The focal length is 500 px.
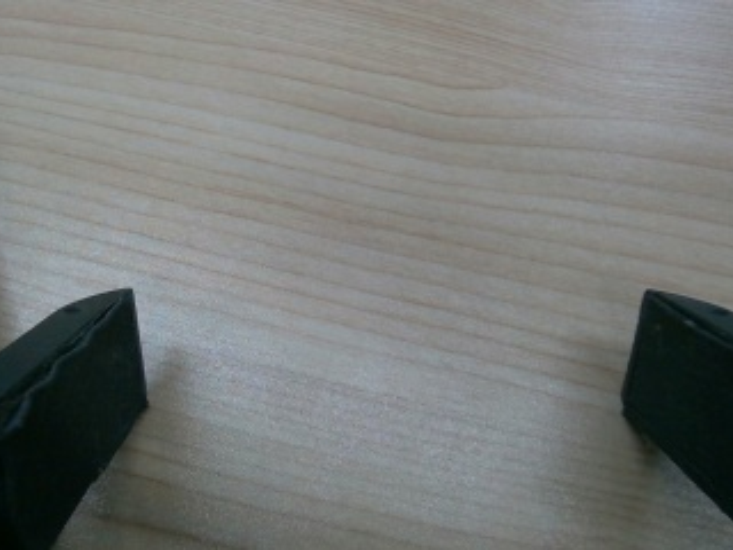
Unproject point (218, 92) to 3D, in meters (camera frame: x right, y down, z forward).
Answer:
(-0.039, -0.048, 0.130)

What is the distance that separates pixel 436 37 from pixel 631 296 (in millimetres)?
88

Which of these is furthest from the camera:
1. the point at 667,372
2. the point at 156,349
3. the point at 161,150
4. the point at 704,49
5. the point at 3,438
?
the point at 704,49

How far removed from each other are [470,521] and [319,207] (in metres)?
0.071

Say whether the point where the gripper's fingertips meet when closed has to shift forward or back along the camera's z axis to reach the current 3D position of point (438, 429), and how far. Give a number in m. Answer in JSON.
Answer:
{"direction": "back", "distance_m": 0.019}

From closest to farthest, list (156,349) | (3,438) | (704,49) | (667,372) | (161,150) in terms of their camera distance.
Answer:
(3,438), (667,372), (156,349), (161,150), (704,49)

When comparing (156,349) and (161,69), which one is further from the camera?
(161,69)

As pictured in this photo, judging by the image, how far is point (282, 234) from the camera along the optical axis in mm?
111

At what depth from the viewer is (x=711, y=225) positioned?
0.117 metres

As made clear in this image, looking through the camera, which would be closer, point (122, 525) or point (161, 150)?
point (122, 525)

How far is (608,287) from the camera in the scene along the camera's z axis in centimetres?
10.9

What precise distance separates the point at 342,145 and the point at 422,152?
2.0cm

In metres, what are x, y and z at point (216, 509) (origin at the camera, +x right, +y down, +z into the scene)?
(-0.026, 0.041, 0.085)

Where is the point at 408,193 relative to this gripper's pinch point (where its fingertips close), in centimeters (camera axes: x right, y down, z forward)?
(0.7, -2.5, 0.5)

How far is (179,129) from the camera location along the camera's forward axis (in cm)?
12.4

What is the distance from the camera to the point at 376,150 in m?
0.123

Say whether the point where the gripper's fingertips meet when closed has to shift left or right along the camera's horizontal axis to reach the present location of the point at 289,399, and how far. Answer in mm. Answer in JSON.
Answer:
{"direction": "left", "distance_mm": 17}

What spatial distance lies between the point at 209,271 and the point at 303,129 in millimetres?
45

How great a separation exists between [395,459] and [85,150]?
0.103 meters

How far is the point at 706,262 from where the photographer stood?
112 mm

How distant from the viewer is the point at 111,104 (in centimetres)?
12.7

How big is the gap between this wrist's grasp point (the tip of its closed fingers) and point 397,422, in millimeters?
29

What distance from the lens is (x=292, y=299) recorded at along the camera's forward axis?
10.4 centimetres

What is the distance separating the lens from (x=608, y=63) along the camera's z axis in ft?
0.461

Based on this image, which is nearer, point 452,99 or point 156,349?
point 156,349

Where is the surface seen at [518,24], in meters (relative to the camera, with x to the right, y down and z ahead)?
(0.044, -0.073, 0.147)

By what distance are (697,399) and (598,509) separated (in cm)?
2.9
